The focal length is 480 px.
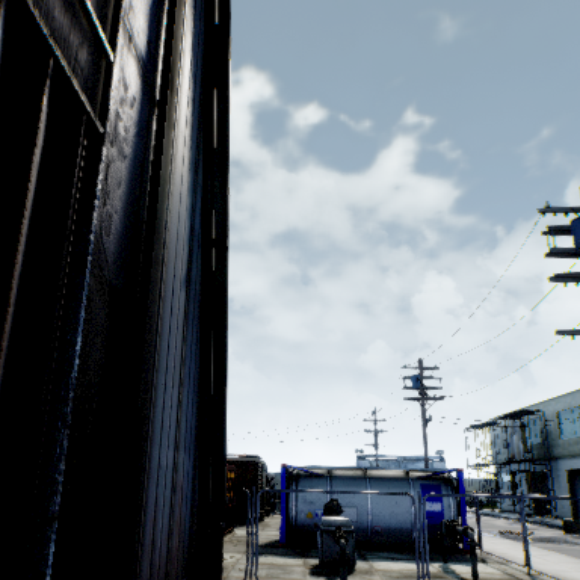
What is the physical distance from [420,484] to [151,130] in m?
16.7

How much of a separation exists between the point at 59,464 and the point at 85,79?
107 inches

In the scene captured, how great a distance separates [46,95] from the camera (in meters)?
3.03

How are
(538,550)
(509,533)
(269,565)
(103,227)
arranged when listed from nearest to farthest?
1. (103,227)
2. (269,565)
3. (538,550)
4. (509,533)

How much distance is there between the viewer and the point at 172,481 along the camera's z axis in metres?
6.26

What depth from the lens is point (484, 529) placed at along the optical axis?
29.2 meters

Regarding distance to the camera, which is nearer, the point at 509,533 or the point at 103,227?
the point at 103,227

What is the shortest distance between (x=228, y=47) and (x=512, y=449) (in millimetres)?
44634

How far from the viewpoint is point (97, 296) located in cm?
403

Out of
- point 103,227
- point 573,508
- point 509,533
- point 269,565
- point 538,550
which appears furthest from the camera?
point 573,508

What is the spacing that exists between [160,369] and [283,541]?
1401 centimetres

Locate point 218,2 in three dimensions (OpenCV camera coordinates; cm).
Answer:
(-140, -534, 987)

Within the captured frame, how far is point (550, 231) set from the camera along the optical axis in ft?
43.1

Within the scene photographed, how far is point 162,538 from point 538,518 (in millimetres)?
41797

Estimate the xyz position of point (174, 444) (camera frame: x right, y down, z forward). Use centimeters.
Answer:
(-161, 217, 640)

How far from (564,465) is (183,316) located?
144ft

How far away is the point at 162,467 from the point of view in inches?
228

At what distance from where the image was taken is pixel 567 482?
130ft

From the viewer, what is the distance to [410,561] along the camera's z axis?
14711 millimetres

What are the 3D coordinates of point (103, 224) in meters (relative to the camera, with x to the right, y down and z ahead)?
(-1.64, -0.54, 4.23)

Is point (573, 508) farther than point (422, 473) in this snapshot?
Yes

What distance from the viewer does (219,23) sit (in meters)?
9.80
